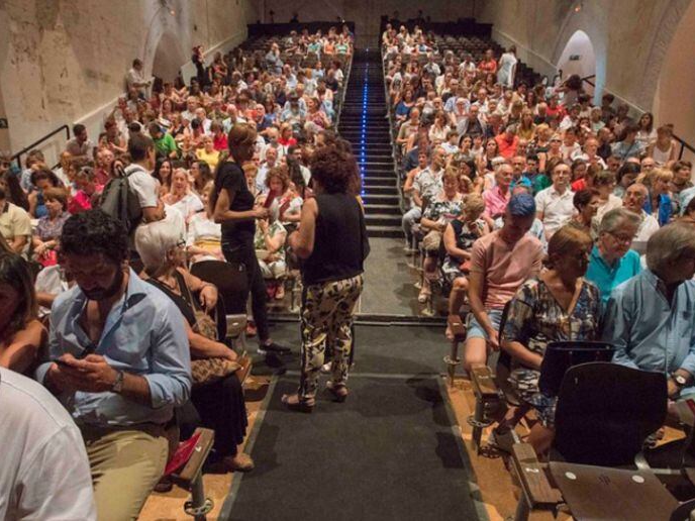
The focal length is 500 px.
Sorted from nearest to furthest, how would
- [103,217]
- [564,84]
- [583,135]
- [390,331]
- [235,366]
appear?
1. [103,217]
2. [235,366]
3. [390,331]
4. [583,135]
5. [564,84]

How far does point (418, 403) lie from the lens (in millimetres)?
3628

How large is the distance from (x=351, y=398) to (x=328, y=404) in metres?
0.18

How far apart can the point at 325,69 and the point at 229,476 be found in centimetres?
1382

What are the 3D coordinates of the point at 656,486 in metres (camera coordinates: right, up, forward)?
(1.29, -0.95, 2.12)

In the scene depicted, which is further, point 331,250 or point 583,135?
point 583,135

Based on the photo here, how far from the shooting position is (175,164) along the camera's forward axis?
22.4 feet

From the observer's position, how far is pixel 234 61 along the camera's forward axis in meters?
17.1

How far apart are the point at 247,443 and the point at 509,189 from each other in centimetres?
423

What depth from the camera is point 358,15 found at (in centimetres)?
2589

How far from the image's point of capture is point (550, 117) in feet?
32.1

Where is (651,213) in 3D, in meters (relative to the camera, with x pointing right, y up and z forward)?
(3.14, 0.49, 5.22)

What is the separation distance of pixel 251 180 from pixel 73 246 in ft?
16.0

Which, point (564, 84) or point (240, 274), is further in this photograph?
point (564, 84)

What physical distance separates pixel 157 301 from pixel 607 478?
6.54ft

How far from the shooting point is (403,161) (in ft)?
28.1

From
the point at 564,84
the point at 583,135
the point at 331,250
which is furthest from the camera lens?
the point at 564,84

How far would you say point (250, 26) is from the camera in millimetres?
24542

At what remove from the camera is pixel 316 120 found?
33.0ft

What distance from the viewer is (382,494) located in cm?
270

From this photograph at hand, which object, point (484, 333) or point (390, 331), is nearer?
point (484, 333)

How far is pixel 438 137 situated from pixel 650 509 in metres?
7.40

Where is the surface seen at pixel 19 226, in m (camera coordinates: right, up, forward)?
(-3.06, 0.32, 4.53)
